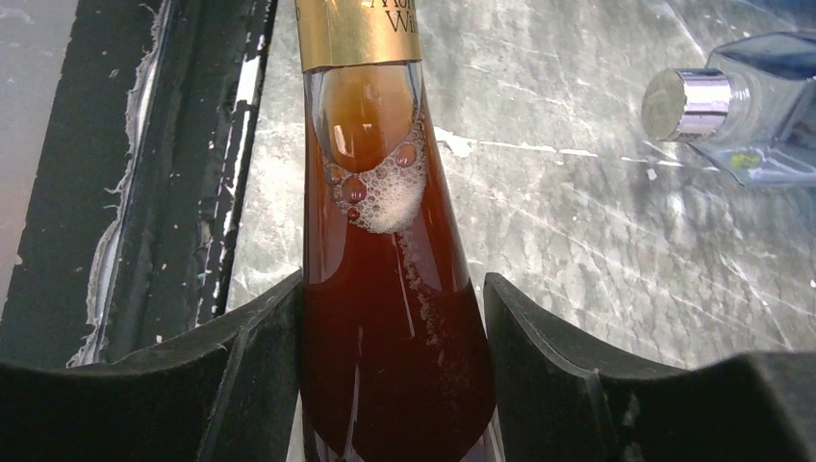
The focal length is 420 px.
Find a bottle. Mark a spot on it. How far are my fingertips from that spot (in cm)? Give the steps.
Where the fingertips would meet: at (399, 281), depth ≈ 14.9 cm
Bottle: at (735, 108), depth ≈ 18.6 cm
Ahead = object depth - fingertip depth = 18.6 - 14.9 = 3.7 cm
Right of the fingertips ≈ 15.0 cm
Down from the fingertips ≈ -7.3 cm
Straight-line distance = √(ahead² + right² + down²) = √(3.7² + 15.0² + (-7.3)²) = 17.1 cm
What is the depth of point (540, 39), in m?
0.28
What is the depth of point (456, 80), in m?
0.27
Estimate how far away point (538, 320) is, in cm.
9.5
